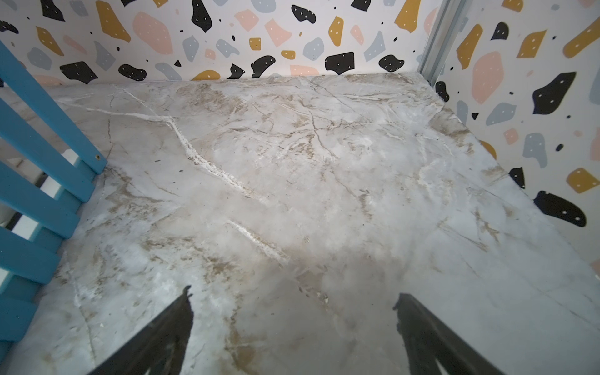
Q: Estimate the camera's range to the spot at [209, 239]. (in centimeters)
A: 18.7
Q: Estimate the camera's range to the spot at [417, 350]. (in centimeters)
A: 8.2
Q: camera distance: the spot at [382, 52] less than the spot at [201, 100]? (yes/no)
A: No.
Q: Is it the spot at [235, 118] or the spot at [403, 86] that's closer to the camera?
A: spot at [235, 118]
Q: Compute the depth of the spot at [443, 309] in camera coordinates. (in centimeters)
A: 15.0
